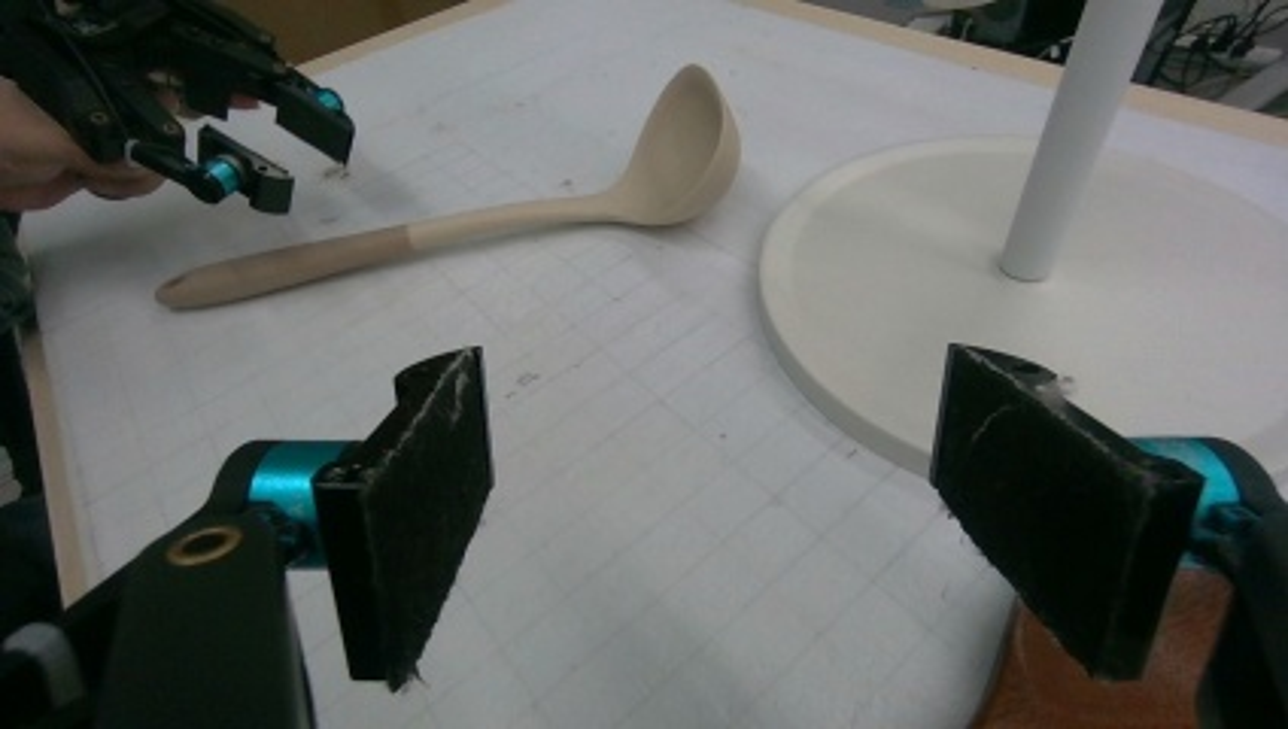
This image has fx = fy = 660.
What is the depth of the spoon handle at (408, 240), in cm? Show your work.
Actual span ~ 22.5 cm
Edges: (155, 297), (603, 197)
Span in the image = sqrt((603 - 155)**2 + (297 - 197)**2) = 459 px
Depth = focal length * actual span / span in the image = 660 * 22.5 / 459 = 32.4 cm
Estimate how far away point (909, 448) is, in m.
0.212
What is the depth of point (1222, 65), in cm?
154.0
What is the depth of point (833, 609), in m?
0.189
